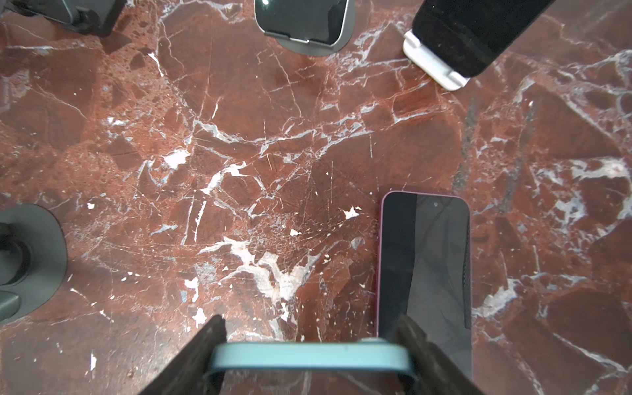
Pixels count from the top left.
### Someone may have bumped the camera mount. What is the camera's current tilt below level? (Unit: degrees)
79

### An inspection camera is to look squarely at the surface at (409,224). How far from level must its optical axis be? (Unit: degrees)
88

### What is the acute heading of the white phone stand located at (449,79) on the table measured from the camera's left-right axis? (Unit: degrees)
42

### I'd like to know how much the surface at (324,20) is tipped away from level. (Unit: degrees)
57

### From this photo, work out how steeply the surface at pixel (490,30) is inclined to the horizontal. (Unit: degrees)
67

